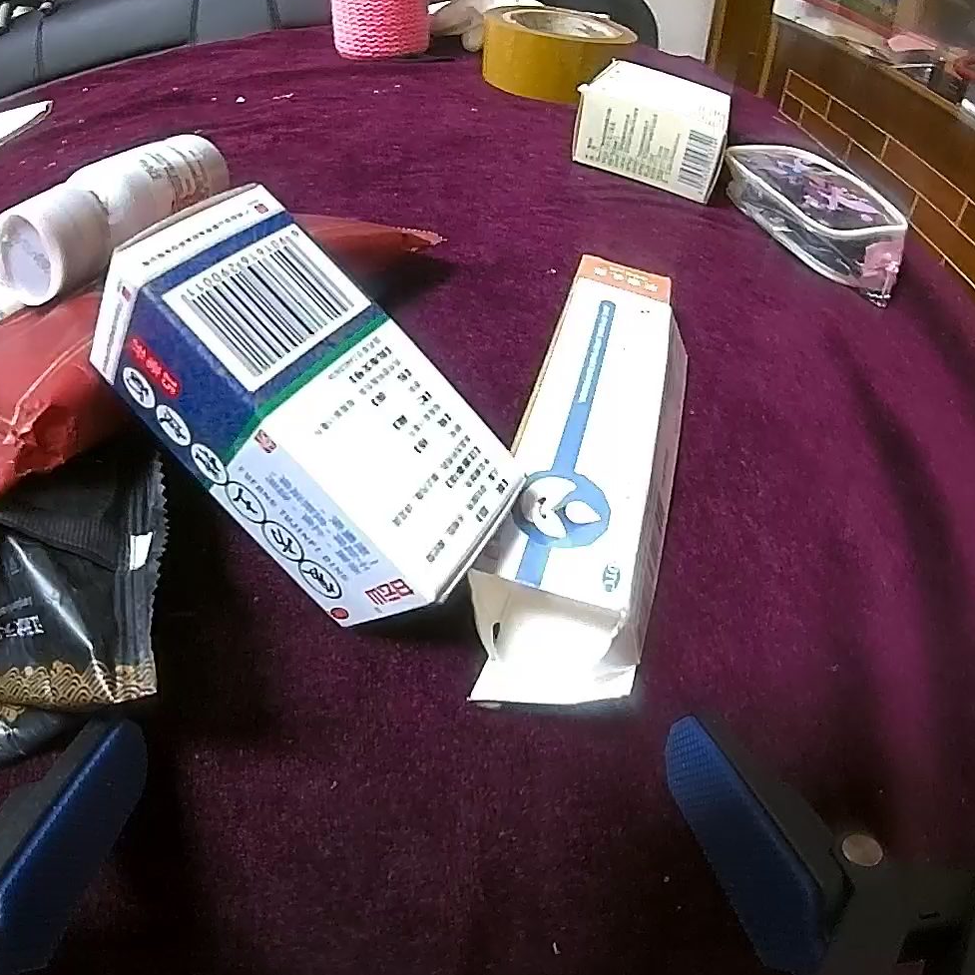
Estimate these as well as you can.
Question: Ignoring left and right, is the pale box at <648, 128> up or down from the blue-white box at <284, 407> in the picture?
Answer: Up

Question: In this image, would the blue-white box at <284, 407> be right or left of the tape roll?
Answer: Left

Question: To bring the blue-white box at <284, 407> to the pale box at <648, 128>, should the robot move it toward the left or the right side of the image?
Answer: Right

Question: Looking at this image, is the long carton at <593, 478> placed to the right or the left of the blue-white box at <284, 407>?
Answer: Right

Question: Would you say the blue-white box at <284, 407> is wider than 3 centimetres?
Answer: Yes

